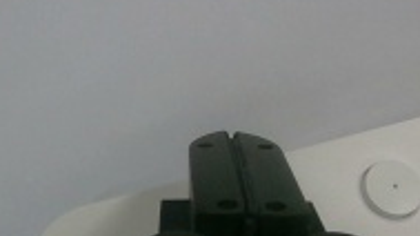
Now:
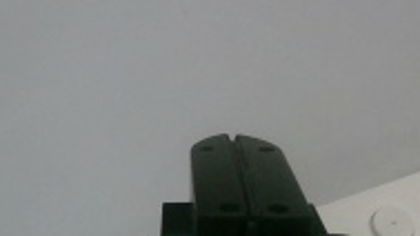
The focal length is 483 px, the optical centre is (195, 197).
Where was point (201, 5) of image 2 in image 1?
out of view
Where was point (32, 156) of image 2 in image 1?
[17, 23]
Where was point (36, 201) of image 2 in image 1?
[23, 83]
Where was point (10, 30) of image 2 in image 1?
out of view
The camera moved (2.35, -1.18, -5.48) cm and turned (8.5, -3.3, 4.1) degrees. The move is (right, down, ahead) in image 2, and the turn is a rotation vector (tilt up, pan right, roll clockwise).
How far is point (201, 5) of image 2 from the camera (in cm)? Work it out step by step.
In image 1: out of view, so can't triangulate
Depth ~ 28.7 cm
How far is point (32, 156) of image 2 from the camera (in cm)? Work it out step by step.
In image 1: (17, 23)
Lens distortion: small
Without the rotation = (17, 23) rotated by (-8.5, 3.3, -4.1) degrees = (45, 114)
Parallax in y = 114 - 156 = -42 px
Pixels from centre = 114 - 197 = -83 px
Depth = (focal length * move down - pixels from centre * move ahead) / parallax = (483 * (-1.18) - (-83) * (-5.48)) / (-42) = (-569.94 - 454.84) / (-42) = -1024.78 / (-42) = 24.4 cm
